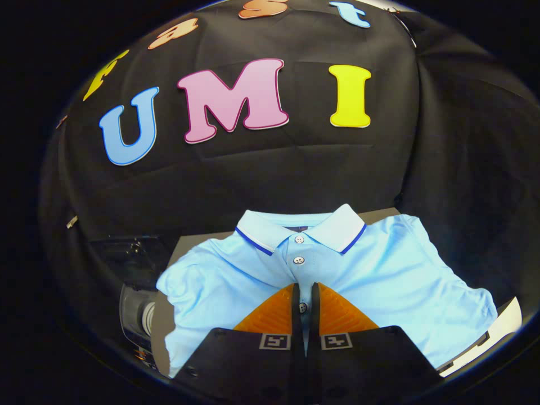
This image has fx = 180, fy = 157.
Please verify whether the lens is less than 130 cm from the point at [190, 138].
Yes.
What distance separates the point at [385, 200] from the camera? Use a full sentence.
The distance between the camera and the point at [385, 200] comes out to 99.5 cm.
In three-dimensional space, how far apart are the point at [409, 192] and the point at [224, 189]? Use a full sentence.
The real-world distance between the point at [409, 192] and the point at [224, 189] is approximately 108.6 cm.
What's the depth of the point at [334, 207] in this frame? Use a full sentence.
The distance between the lens and the point at [334, 207] is 99.6 cm.
